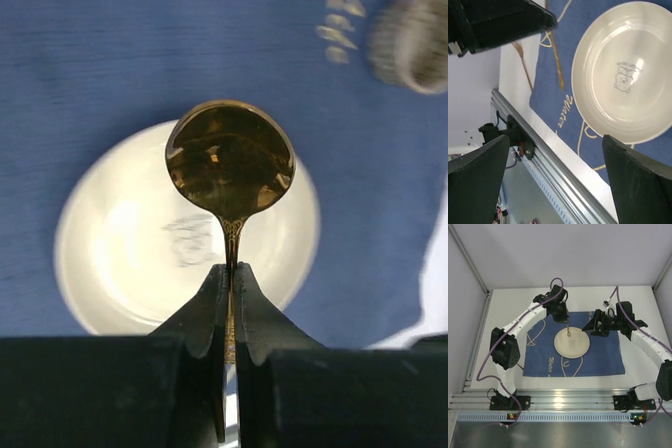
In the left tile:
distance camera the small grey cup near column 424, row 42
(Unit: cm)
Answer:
Approximately 28.4 centimeters
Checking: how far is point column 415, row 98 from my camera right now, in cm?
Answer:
Approximately 31.3 centimeters
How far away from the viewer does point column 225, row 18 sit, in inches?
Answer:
Approximately 9.2 inches
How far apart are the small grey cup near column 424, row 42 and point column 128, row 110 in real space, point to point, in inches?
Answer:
Approximately 9.4 inches
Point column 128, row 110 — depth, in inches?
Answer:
Approximately 9.3 inches
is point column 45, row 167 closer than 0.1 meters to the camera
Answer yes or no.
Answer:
No
